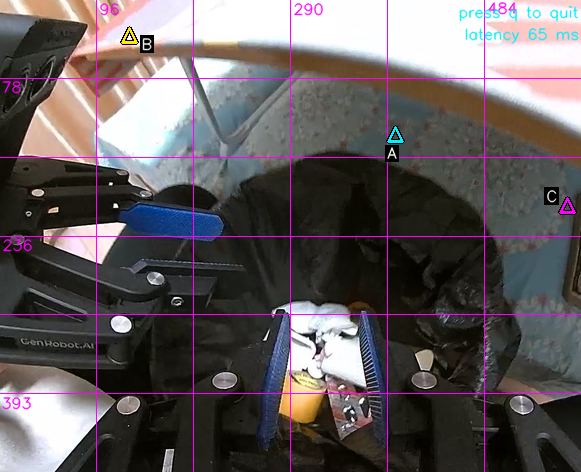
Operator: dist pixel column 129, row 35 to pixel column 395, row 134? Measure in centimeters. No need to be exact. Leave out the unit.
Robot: 35
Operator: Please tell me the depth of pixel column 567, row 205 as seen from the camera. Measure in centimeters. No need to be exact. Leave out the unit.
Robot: 30
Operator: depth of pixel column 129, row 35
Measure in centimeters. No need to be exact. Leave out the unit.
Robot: 22
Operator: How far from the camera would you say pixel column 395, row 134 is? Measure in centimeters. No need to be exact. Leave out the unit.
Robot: 41
